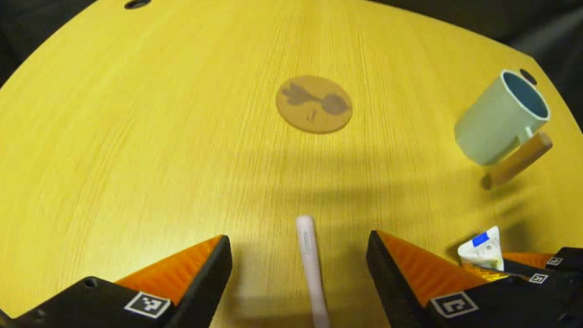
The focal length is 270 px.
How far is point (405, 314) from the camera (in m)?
0.07
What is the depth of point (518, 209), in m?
0.24
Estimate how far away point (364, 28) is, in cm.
43.6
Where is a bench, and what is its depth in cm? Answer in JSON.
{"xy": [116, 141], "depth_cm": 21.8}
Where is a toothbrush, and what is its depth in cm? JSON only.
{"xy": [313, 293], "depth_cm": 16.5}
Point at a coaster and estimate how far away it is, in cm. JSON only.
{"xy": [313, 105], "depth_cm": 29.0}
